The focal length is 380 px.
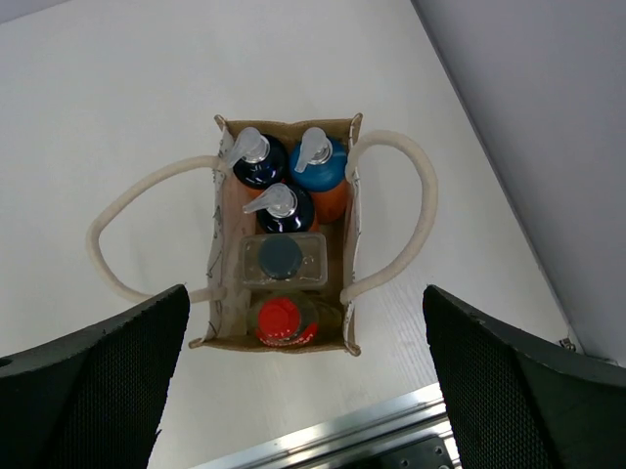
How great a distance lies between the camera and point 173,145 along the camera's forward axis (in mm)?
523

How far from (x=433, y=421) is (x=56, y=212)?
21.72 inches

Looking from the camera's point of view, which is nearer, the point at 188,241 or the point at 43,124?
the point at 188,241

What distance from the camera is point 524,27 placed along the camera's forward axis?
1.262 feet

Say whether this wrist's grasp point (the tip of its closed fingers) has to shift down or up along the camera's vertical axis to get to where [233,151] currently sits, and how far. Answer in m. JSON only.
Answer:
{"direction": "up", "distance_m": 0.093}

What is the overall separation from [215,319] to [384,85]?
381 millimetres

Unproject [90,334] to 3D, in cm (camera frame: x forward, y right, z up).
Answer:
(9.4, -5.5, -2.4)

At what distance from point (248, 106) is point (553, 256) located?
436mm

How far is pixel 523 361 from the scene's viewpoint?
7.9cm

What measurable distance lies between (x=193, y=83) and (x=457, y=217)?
40.5cm

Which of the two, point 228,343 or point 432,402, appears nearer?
point 228,343

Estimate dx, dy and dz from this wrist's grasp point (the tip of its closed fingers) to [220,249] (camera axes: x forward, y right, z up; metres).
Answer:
(0.201, -0.081, 0.009)

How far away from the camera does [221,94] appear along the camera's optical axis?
53.4 centimetres

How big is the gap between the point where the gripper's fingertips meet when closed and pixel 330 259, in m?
0.326

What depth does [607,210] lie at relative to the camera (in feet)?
1.191

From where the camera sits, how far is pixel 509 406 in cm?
8.4

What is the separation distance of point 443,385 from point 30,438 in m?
0.110

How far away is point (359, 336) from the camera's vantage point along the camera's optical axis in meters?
0.459

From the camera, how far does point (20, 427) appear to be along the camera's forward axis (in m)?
0.064

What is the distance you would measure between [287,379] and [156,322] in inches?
14.36

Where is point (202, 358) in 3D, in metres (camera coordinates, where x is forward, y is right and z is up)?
(0.466, -0.134, -0.147)

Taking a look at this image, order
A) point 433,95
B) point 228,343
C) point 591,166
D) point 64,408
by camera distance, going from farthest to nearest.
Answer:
point 433,95, point 591,166, point 228,343, point 64,408

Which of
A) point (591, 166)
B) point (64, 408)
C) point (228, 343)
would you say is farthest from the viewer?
point (591, 166)

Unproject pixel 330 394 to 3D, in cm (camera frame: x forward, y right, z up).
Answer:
(44.8, 2.0, -18.4)

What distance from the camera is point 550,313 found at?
17.69 inches

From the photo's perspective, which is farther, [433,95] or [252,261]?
[433,95]

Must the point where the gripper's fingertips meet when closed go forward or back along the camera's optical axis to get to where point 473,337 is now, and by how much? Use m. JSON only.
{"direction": "back", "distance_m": 0.047}
